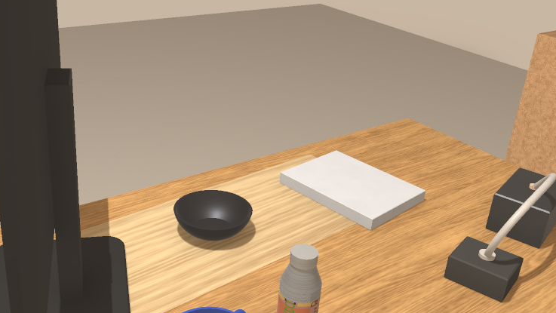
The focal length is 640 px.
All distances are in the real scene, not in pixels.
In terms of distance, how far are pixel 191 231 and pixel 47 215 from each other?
275 millimetres

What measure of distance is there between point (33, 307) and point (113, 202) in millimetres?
504

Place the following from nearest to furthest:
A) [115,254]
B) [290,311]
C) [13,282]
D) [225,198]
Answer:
[13,282] < [290,311] < [115,254] < [225,198]

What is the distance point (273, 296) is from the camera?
2.669 feet

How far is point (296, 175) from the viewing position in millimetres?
1079

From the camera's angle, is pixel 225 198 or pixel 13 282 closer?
pixel 13 282

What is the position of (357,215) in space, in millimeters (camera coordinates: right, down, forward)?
(122, 91, 988)

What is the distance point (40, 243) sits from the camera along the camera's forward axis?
1.834 ft

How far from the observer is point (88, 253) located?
0.845m

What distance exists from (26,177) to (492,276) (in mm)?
610

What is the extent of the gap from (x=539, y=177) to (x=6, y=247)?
2.887ft

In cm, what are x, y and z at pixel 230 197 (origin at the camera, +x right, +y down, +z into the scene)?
(-7.2, 6.2, 96.9)

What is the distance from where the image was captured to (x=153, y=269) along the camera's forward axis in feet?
2.761

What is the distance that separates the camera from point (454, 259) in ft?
2.828

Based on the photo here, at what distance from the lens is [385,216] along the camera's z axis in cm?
99.7

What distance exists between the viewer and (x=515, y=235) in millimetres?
985

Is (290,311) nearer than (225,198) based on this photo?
Yes
